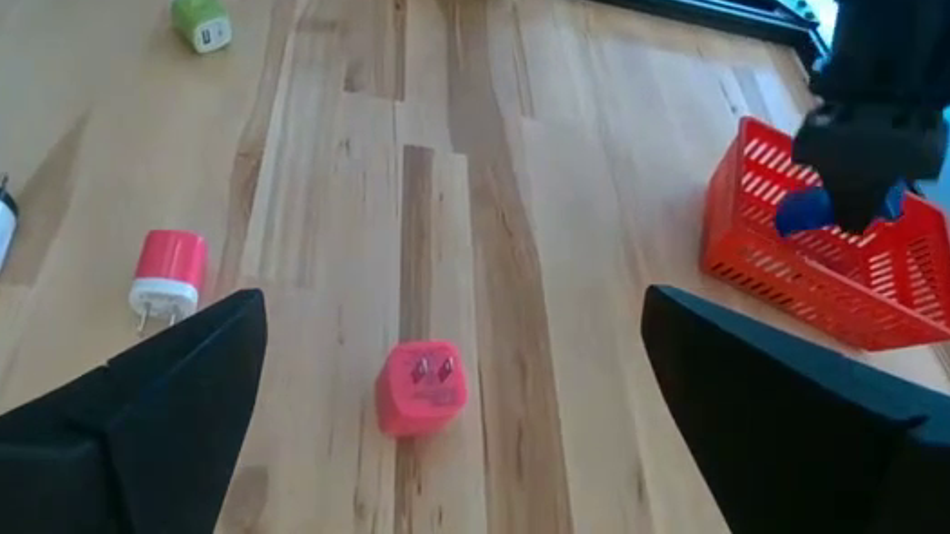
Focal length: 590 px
wrist-cam vertical offset from the tool axis to the pink adapter seen at (422, 384):
down by 109 millimetres
the block seen at (822, 212) offset from gripper (L/R):
right by 247 millimetres
